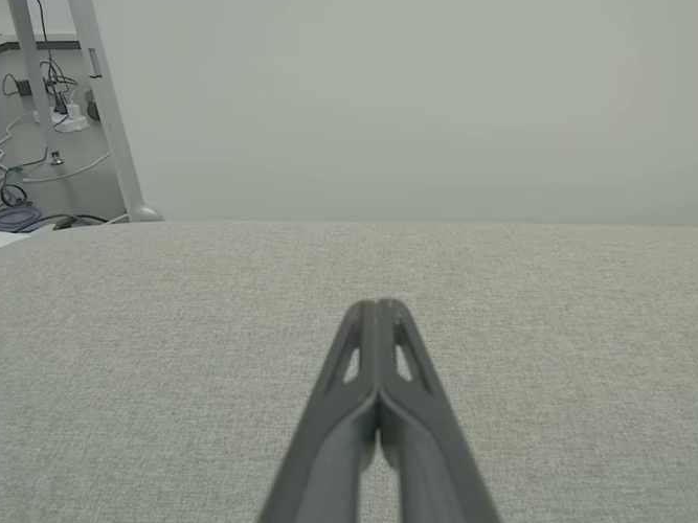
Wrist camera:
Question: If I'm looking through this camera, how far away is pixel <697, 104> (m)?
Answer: 0.592 m

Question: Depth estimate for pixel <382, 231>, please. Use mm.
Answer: 443 mm

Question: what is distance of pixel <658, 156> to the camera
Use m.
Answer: 0.632 m

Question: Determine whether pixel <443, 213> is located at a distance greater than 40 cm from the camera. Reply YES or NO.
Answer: YES

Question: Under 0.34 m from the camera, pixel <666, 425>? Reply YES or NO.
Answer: YES

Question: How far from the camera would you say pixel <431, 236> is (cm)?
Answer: 43.4 cm

